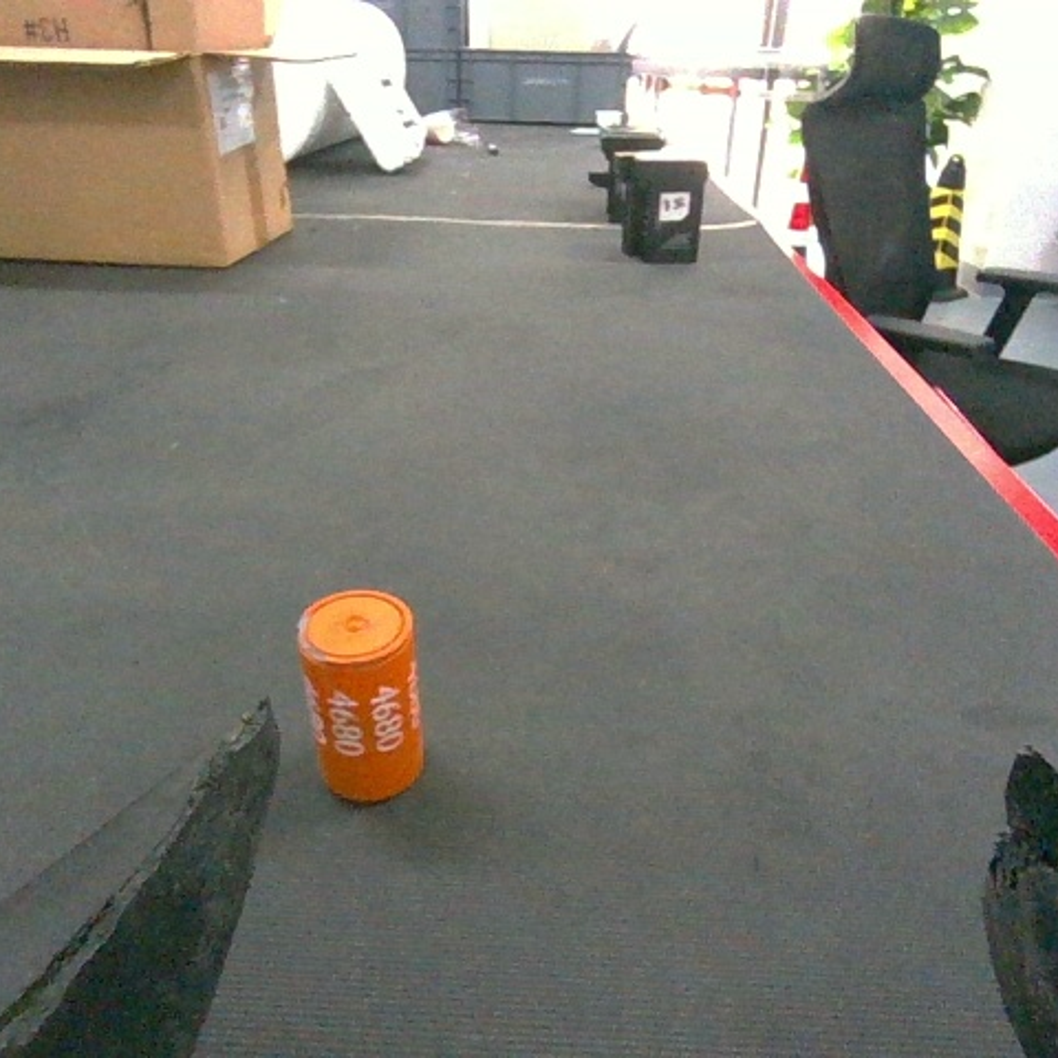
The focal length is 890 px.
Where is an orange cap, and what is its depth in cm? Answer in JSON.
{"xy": [358, 697], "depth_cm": 34.2}
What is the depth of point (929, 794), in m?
0.39
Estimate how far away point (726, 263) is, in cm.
122.5
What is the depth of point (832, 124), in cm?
172.4
